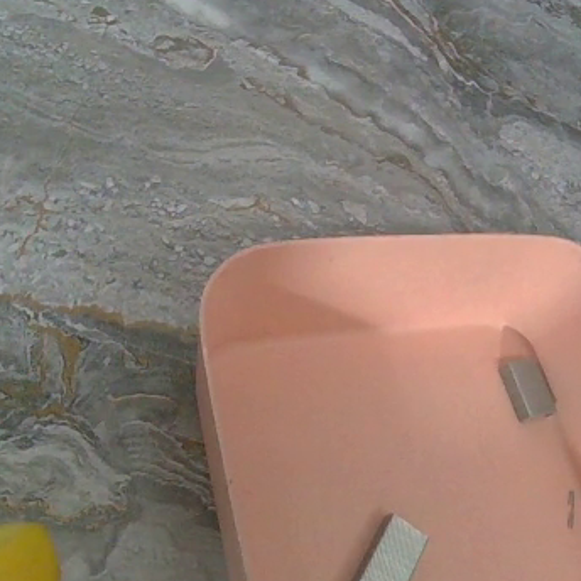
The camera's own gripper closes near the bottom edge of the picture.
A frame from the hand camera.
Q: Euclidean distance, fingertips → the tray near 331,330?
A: Approximately 114 mm.
